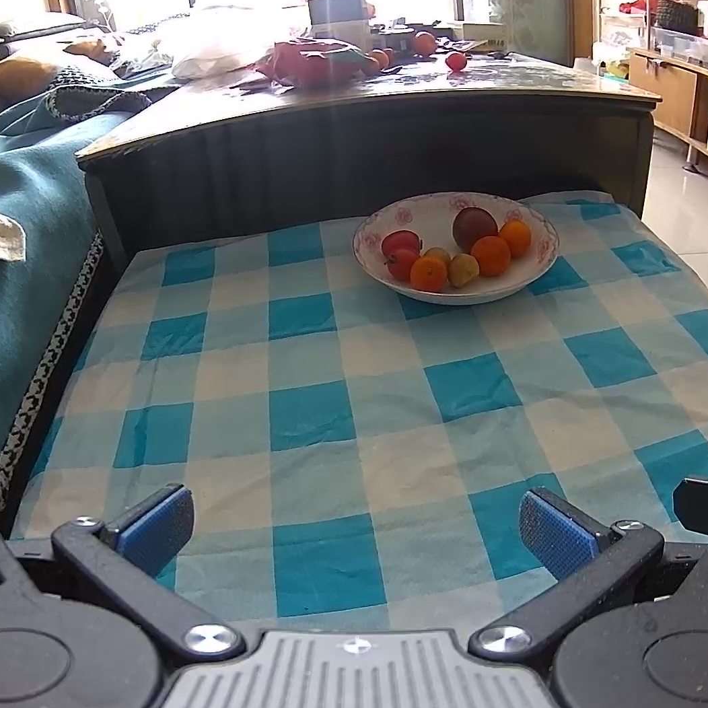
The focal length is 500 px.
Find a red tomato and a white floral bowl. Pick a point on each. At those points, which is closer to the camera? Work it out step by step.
Red tomato: at (424, 44), depth ≈ 70.2 cm
White floral bowl: at (427, 215), depth ≈ 47.0 cm
Compare the depths: 47.0 < 70.2
Closer: white floral bowl
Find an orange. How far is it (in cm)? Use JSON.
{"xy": [491, 251], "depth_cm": 38.8}
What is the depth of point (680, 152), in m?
1.462
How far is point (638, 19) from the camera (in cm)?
141.6
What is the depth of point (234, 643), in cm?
6.0
